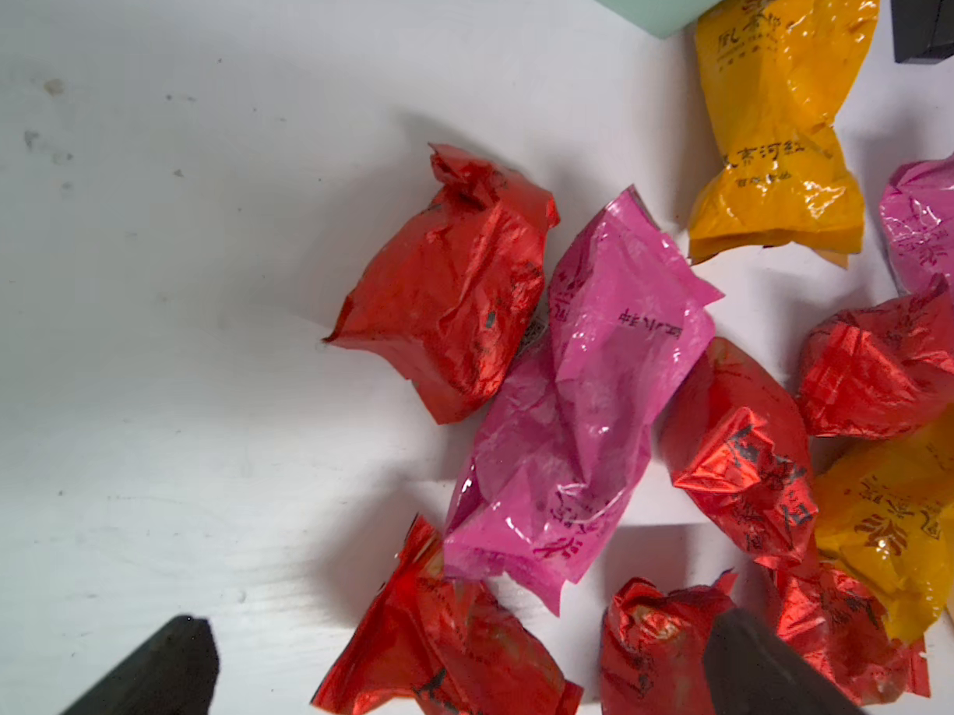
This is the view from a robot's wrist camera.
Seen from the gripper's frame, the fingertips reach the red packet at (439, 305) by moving 1 cm left, 3 cm up and 7 cm forward.
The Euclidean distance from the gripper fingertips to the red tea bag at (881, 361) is 20 cm.
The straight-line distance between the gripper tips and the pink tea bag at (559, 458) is 7 cm.
